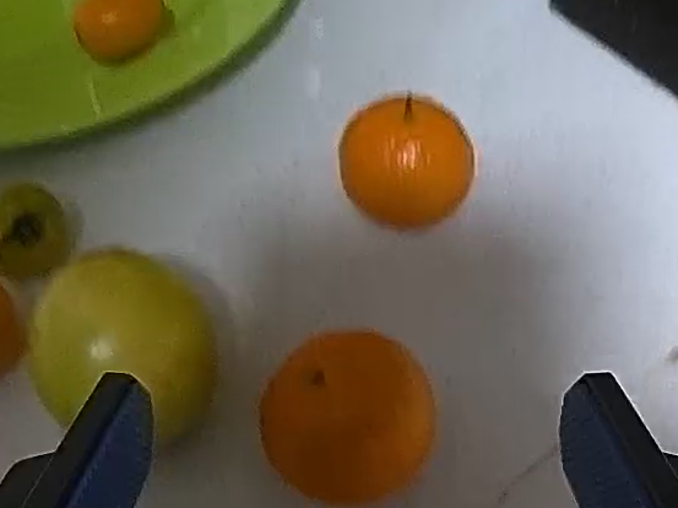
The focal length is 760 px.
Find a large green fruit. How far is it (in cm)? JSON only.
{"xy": [110, 307], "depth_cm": 16.6}
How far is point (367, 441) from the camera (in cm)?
15.9
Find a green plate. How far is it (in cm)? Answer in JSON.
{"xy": [15, 85], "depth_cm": 27.5}
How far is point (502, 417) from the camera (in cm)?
19.5
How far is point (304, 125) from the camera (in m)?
0.266
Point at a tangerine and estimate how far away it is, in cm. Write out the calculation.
Location: (403, 151)
Edge pixels: (340, 175), (472, 149)
Apparent size = √((472 − 340)² + (175 − 149)²) = 135 px
Physical size ≈ 4.0 cm
Depth = focal length × physical size ÷ apparent size = 760 × 4.0 ÷ 135 = 22.5 cm
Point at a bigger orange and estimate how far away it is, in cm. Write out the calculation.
Location: (348, 411)
Edge pixels: (260, 417), (434, 417)
Apparent size = 434 − 260 = 174 px
Physical size ≈ 4.0 cm
Depth = focal length × physical size ÷ apparent size = 760 × 4.0 ÷ 174 = 17.5 cm
